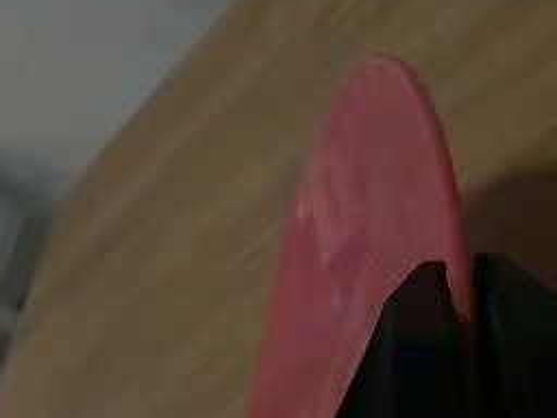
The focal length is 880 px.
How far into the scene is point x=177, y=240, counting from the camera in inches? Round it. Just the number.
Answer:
19
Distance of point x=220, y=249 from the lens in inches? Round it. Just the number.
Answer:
17
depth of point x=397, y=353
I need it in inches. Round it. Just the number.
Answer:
3
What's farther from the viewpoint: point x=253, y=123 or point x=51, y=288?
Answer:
point x=51, y=288
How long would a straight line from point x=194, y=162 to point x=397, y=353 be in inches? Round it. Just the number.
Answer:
18
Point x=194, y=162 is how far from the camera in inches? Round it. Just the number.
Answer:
21
